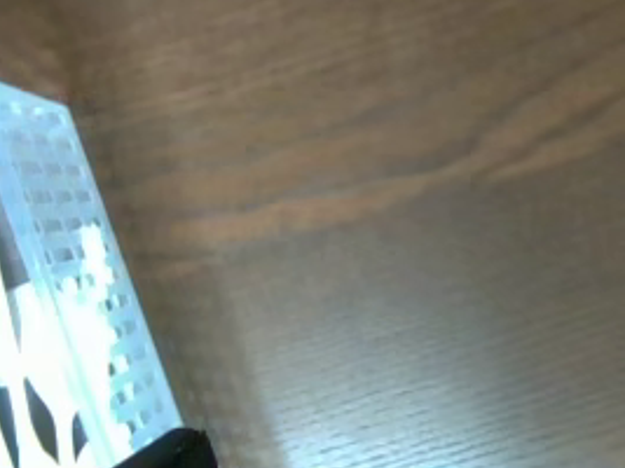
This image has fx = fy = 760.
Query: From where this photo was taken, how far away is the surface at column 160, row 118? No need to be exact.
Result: 41cm
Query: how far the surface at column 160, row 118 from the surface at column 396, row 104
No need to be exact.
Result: 12cm
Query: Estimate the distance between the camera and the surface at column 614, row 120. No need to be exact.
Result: 36cm
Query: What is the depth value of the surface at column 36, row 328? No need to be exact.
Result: 42cm
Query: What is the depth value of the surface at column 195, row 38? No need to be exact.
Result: 40cm
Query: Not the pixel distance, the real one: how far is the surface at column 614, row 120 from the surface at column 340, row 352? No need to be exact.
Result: 18cm
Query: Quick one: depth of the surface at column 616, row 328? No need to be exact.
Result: 37cm
